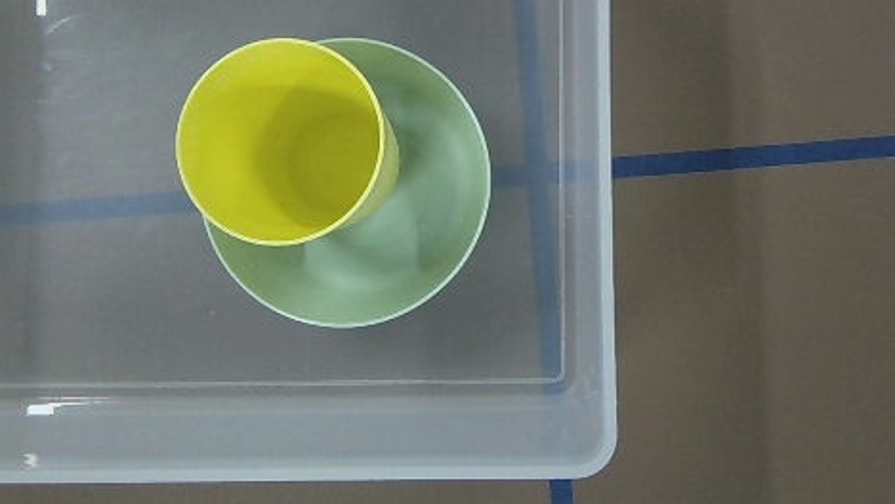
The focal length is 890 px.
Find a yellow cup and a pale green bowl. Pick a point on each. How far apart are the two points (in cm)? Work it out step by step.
Yellow cup: pixel (285, 136), depth ≈ 40.1 cm
Pale green bowl: pixel (361, 275), depth ≈ 40.7 cm
Gap in the image plane ≈ 7.2 cm
Depth gap = 40.7 - 40.1 = 0.6 cm
Total distance = √(gap in the image plane² + depth gap²) = √(7.2² + 0.6²) = 7.2 cm
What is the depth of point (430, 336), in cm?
41.0
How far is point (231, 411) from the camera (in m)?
0.397
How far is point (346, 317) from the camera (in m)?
0.374
